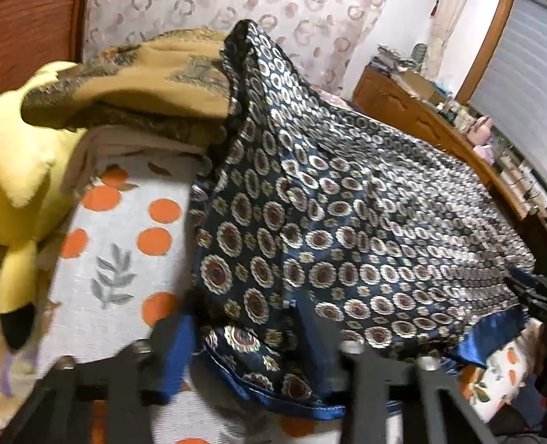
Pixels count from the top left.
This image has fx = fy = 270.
- farther of the point at x=388, y=349 and the point at x=363, y=79: the point at x=363, y=79
- farther one between the point at x=102, y=265 and the point at x=449, y=114: the point at x=449, y=114
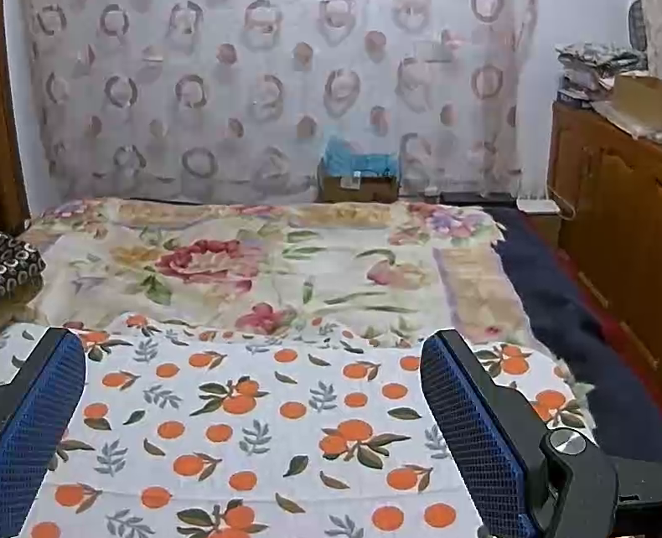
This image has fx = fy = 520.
- farther of the point at x=488, y=214 and the point at x=104, y=183: the point at x=104, y=183
- farther one between the point at x=492, y=263 and the point at x=209, y=142: the point at x=209, y=142
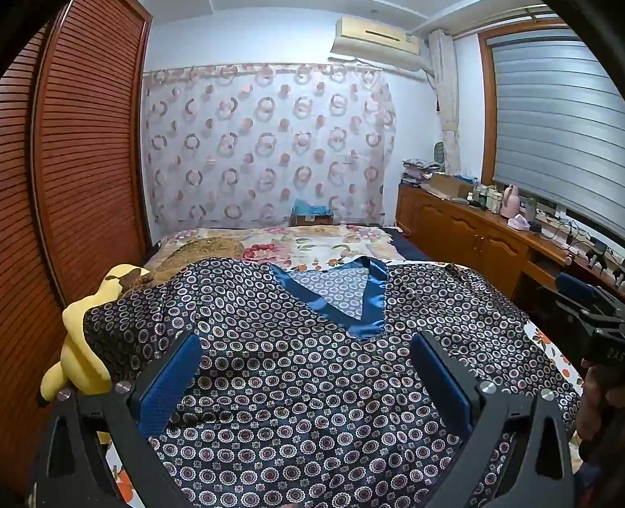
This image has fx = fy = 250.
- farther of the point at x=447, y=232 and the point at x=394, y=370: the point at x=447, y=232
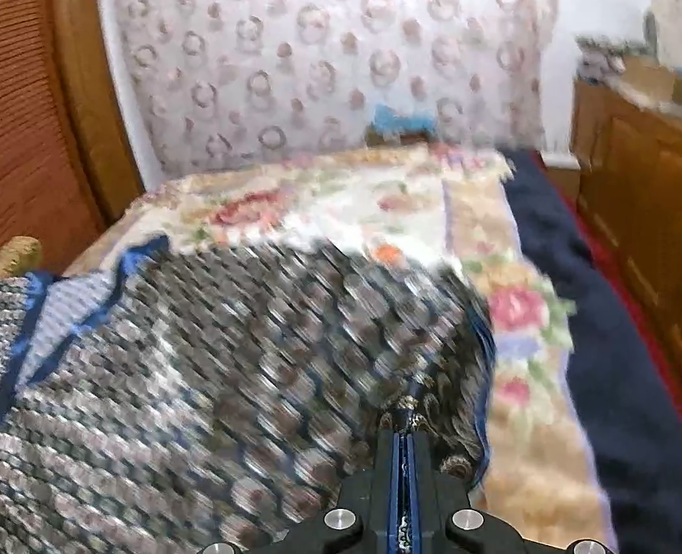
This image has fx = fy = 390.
- farther of the point at x=524, y=192 and the point at x=615, y=58: the point at x=615, y=58
